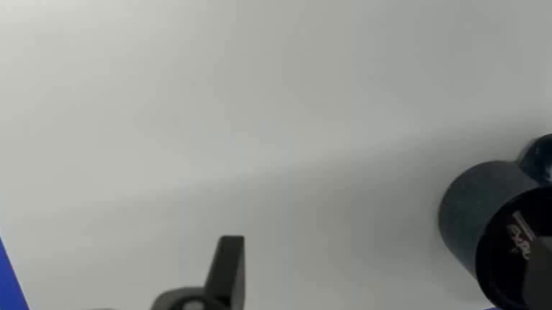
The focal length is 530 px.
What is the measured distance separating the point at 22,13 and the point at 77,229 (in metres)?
0.17

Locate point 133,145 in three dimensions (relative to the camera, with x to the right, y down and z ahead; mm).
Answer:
(-111, -7, 415)

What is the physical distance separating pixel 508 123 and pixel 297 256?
8.13 inches

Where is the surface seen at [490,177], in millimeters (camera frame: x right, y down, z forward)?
(167, 18, 407)

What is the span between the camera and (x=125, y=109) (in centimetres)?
40.8

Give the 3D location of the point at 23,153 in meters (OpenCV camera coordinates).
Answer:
(-0.195, -0.001, 0.411)

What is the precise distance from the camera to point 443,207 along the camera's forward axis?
43.7cm

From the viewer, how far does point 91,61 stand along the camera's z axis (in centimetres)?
39.8

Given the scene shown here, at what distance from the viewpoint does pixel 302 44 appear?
1.331 feet

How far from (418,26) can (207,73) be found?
0.16m

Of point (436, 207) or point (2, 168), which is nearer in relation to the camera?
point (2, 168)

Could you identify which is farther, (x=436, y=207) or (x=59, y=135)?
(x=436, y=207)

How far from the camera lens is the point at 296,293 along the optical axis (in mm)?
456

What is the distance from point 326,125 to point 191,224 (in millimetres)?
138

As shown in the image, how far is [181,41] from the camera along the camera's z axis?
39.9 centimetres

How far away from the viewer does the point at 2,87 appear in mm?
398

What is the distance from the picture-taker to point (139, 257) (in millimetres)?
438

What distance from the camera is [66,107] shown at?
40.5 cm

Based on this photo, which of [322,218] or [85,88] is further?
[322,218]

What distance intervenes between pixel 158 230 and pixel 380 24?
24.0cm

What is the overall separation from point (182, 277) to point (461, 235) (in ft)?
0.76
